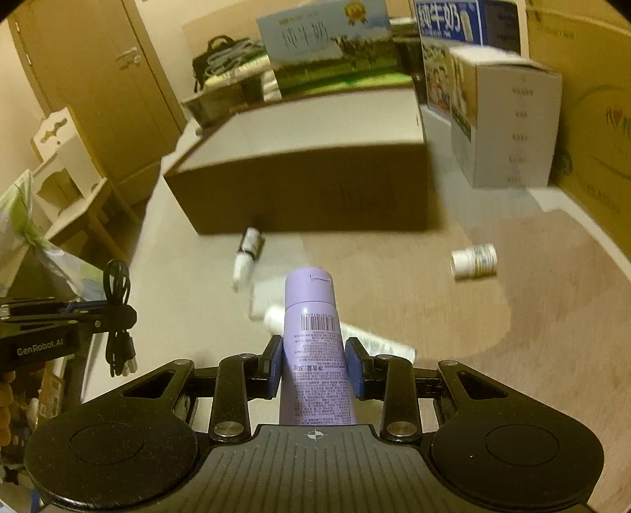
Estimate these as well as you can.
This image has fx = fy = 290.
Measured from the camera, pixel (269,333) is 0.29 metres away.
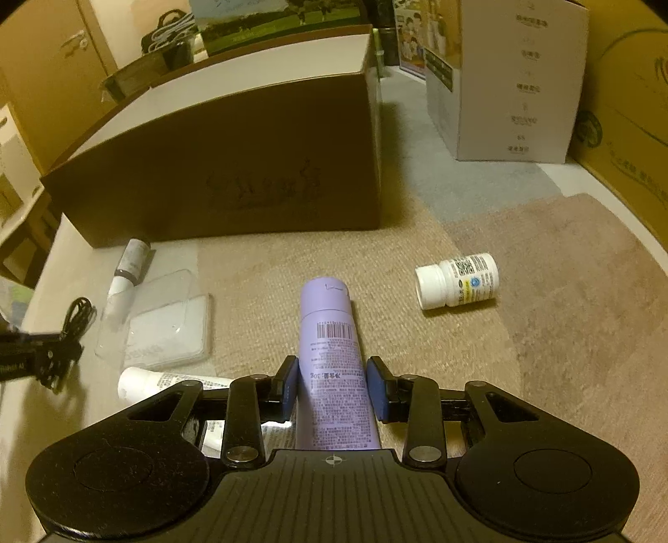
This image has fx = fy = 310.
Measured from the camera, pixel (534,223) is 0.21 metres away.
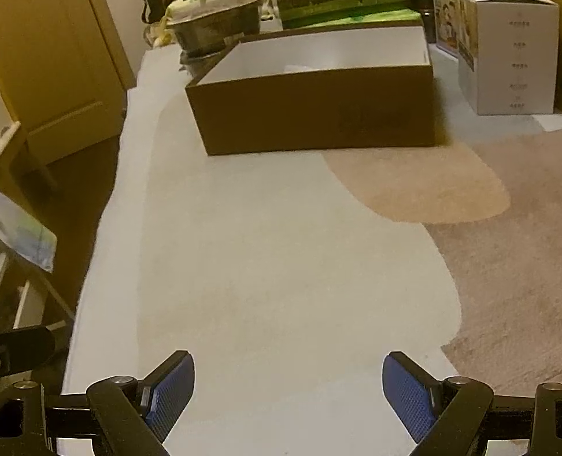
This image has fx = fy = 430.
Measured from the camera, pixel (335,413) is 0.30 metres away.
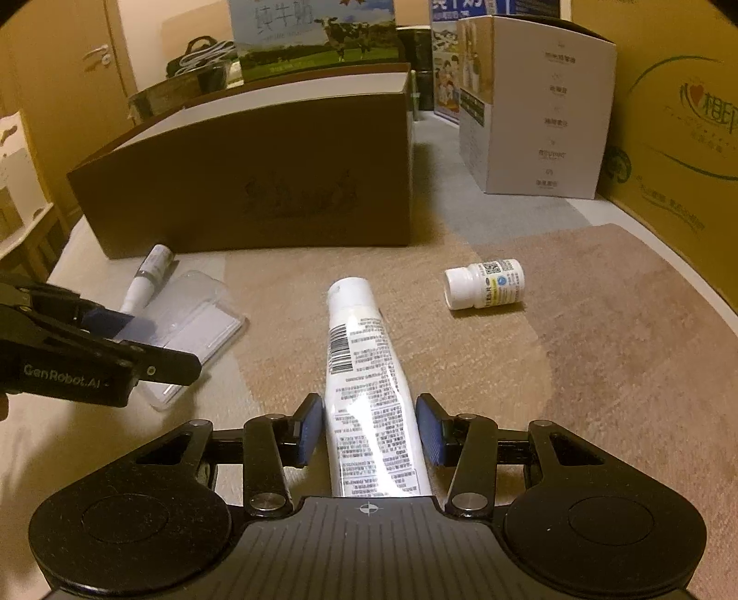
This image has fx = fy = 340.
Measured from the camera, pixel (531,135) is 0.26 metres away.
